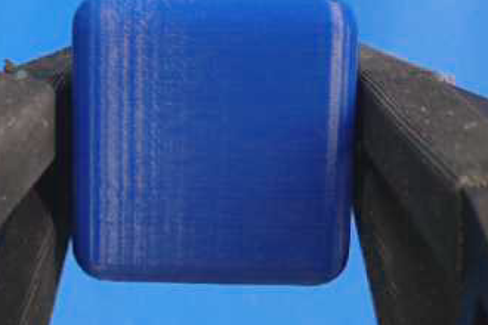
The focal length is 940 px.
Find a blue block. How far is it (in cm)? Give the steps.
Pixel: (215, 127)
Edge pixels: (70, 125), (354, 130)
Size in the image = sqrt((354 - 70)^2 + (130 - 125)^2) = 284 px
Real size: about 3.9 cm
Depth = focal length * real size / size in the image = 940 * 3.9 / 284 = 12.9 cm
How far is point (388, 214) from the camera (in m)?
0.132
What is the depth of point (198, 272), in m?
0.128
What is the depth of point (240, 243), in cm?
12.8
